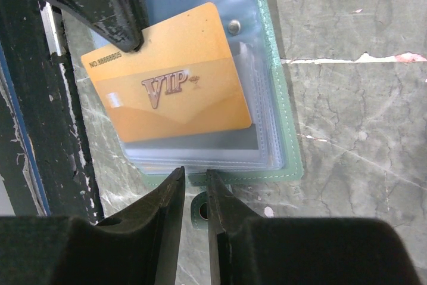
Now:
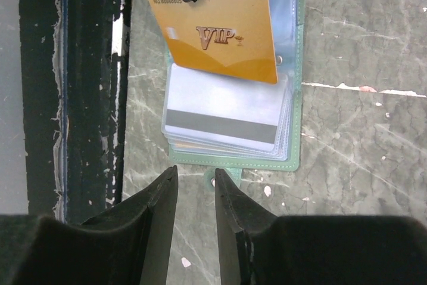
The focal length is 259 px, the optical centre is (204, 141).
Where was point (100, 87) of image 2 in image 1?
[50, 97]
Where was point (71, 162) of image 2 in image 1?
[46, 185]
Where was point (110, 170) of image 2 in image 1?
[85, 192]
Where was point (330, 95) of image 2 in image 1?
[347, 75]
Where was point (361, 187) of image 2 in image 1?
[405, 207]
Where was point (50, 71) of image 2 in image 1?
out of view
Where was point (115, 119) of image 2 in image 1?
[75, 134]
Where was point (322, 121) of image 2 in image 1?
[337, 116]
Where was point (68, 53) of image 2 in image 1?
[6, 61]
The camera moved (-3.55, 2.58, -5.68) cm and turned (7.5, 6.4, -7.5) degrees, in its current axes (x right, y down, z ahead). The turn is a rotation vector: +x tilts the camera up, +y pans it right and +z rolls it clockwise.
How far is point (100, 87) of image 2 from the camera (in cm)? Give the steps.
Same point in image 1: (50, 97)
Lens distortion: small
With the camera's turn undone = (50, 97) rotated by (-7.5, -6.4, 7.5) degrees = (17, 107)
Disparity in x = 17 − 100 = -83 px
Pixels from centre = 17 − 204 = -187 px
Depth = (focal length × move right − pixels from centre × move ahead) / disparity = (259 × (-3.55) − (-187) × (-5.68)) / (-83) = (-919.45 − 1062.16) / (-83) = -1981.61 / (-83) = 23.9 cm
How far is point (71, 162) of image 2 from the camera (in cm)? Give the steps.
Same point in image 1: (46, 185)
Lens distortion: small
With the camera's turn undone = (46, 185) rotated by (-7.5, -6.4, 7.5) degrees = (-9, 200)
Disparity in x = -9 − 71 = -80 px
Pixels from centre = -9 − 204 = -213 px
Depth = (focal length × move right − pixels from centre × move ahead) / disparity = (259 × (-3.55) − (-213) × (-5.68)) / (-80) = (-919.45 − 1209.84) / (-80) = -2129.29 / (-80) = 26.6 cm
